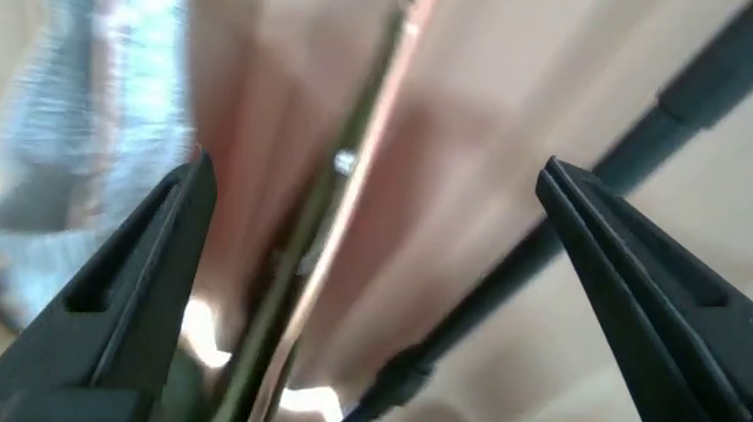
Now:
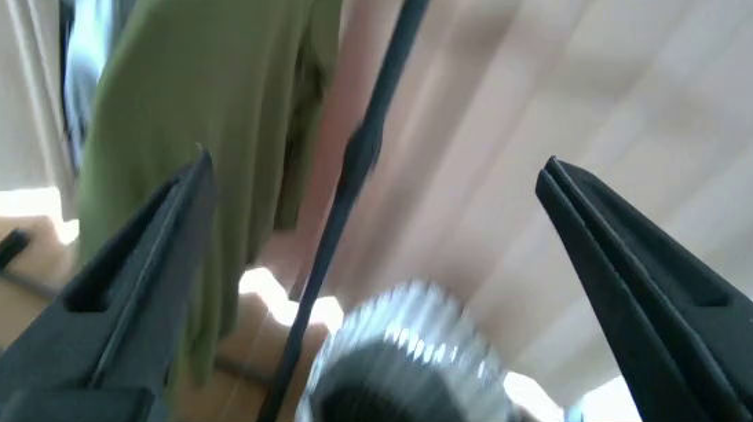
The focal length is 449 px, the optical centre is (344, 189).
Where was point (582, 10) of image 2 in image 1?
[700, 225]
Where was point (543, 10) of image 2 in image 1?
[650, 214]
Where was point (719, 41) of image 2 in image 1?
out of view
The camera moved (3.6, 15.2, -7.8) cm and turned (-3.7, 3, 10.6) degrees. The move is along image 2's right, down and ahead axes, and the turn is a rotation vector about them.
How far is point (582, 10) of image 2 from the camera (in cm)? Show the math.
Same point in image 1: (700, 225)
Lens distortion: too large to triangulate
Estimated depth ~ 50.6 cm
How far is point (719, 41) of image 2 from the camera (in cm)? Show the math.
Same point in image 1: out of view, so can't triangulate
Estimated depth ~ 51.5 cm
